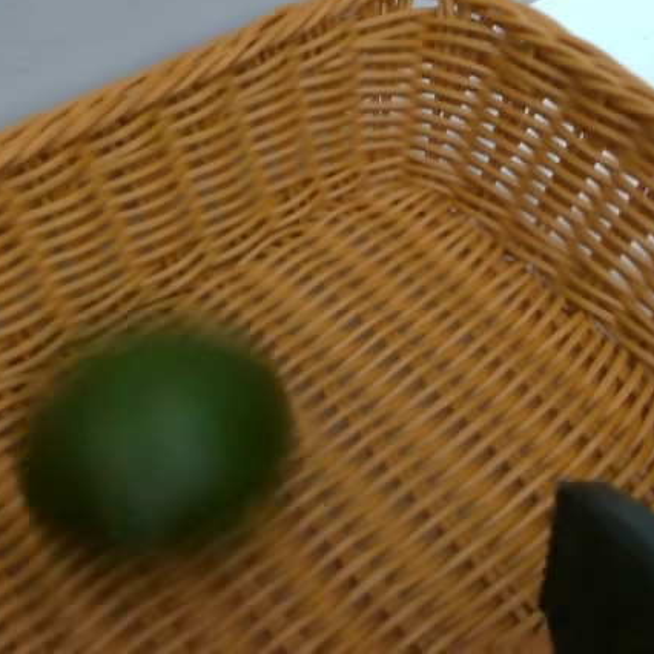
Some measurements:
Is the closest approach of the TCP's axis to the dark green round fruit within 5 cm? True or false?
true
